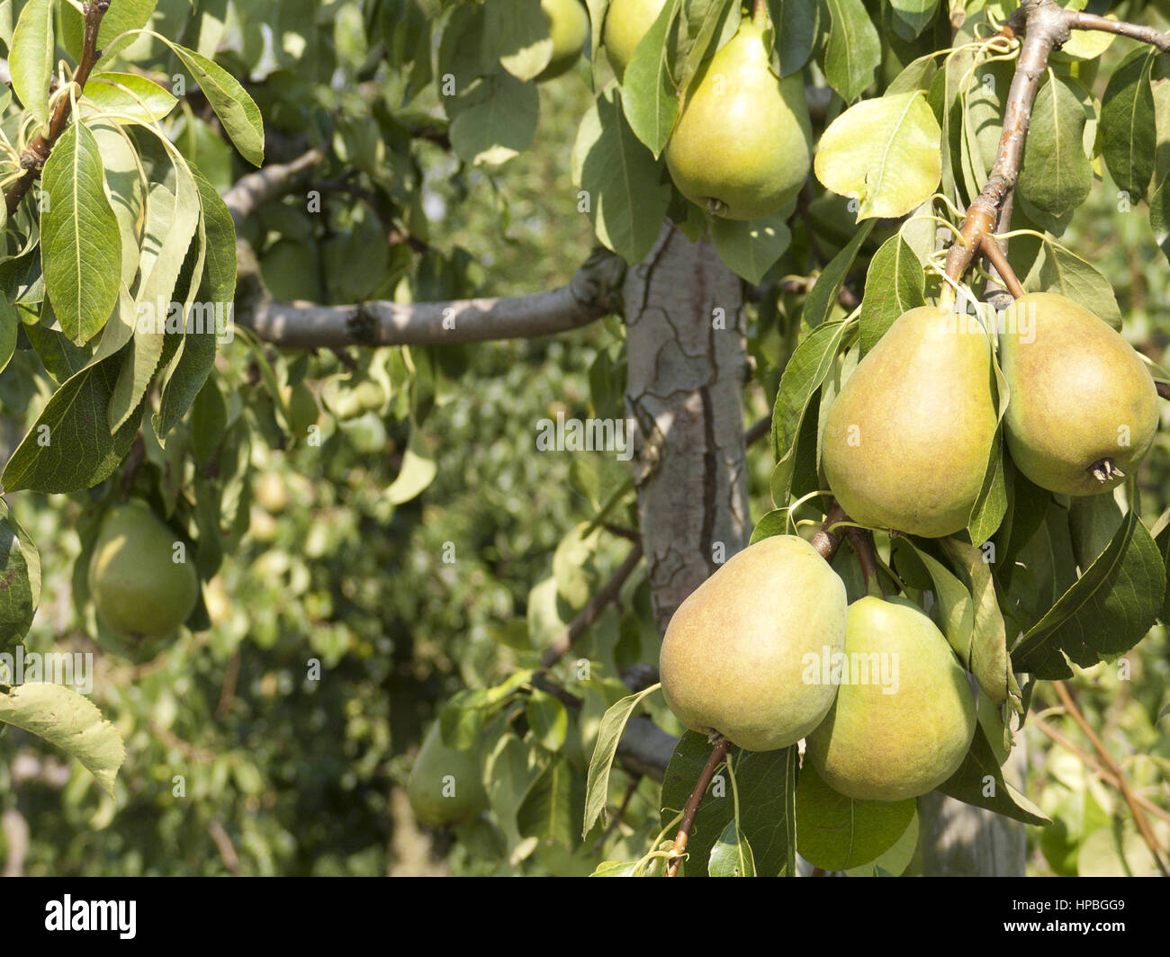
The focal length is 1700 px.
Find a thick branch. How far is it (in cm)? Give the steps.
Location: (445, 315)
Opposite edges: (245, 326), (613, 298)
Size in pixels = √((613 - 245)² + (326 - 298)²) = 369 px
Physical size ≈ 25.4 cm
Depth = focal length · physical size / size in pixels = 1700 · 25.4 / 369 = 117.0 cm
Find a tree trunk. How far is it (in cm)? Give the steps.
Location: (686, 412)
Opposite edges: (665, 626), (682, 233)
Size in pixels = √((682 - 665)² + (626 - 233)²) = 393 px
Physical size ≈ 26.1 cm
Depth = focal length · physical size / size in pixels = 1700 · 26.1 / 393 = 112.9 cm
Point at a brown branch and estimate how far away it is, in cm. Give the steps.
Location: (695, 804)
Opposite edges: (667, 876), (724, 737)
Size in pixels = √((724 - 667)² + (876 - 737)²) = 150 px
Physical size ≈ 6.0 cm
Depth = focal length · physical size / size in pixels = 1700 · 6.0 / 150 = 68.0 cm
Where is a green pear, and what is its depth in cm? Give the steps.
Location: (915, 424)
Opposite edges: (887, 528), (948, 310)
Size in pixels = √((948 - 887)² + (528 - 310)²) = 226 px
Physical size ≈ 8.7 cm
Depth = focal length · physical size / size in pixels = 1700 · 8.7 / 226 = 65.4 cm
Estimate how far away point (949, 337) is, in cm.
66.3
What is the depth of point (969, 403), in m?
0.657
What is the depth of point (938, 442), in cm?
64.9
